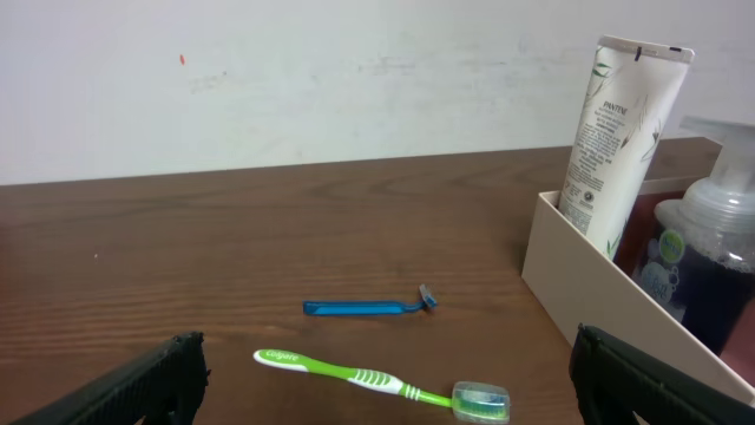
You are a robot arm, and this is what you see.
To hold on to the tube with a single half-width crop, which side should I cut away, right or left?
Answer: left
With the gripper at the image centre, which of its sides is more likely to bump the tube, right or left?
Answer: right
